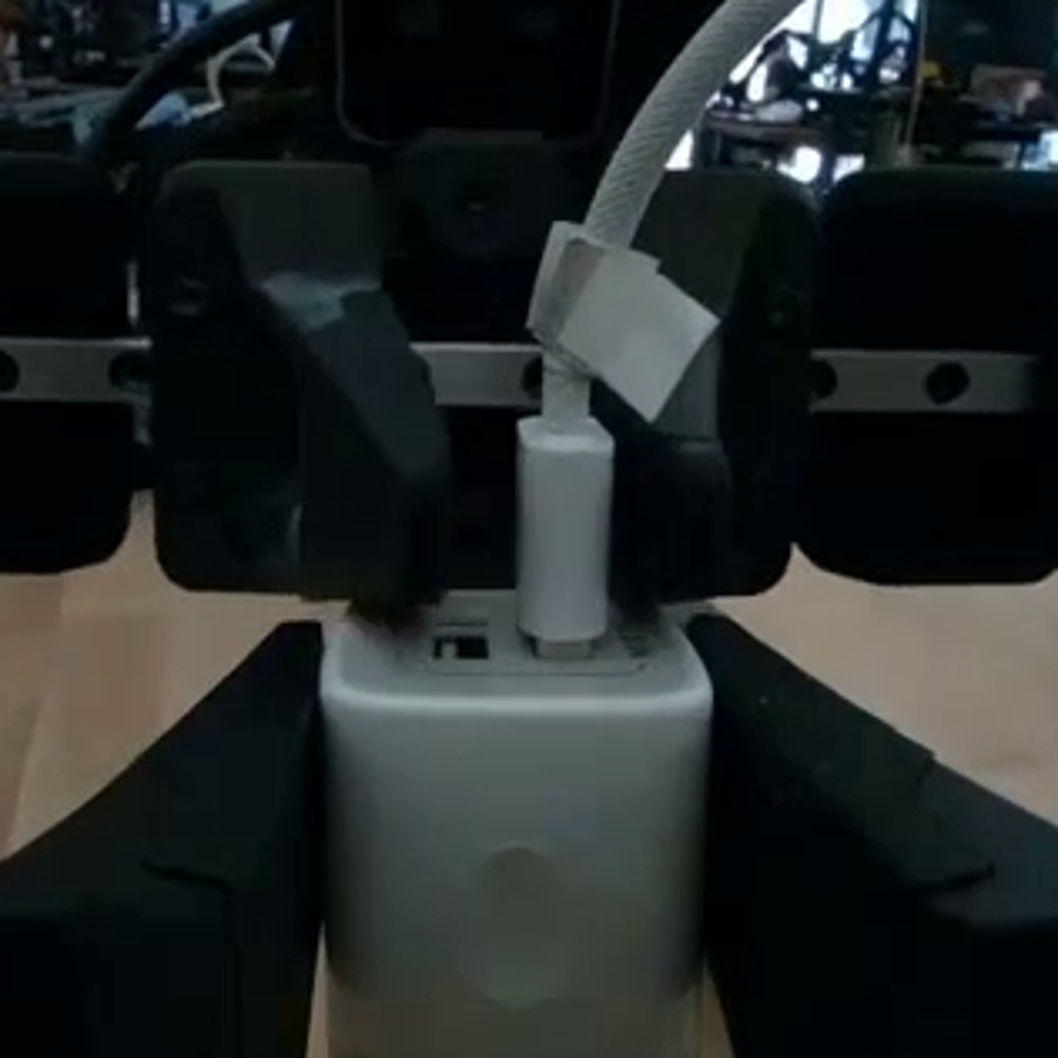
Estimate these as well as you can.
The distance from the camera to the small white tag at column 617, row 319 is 9 cm.
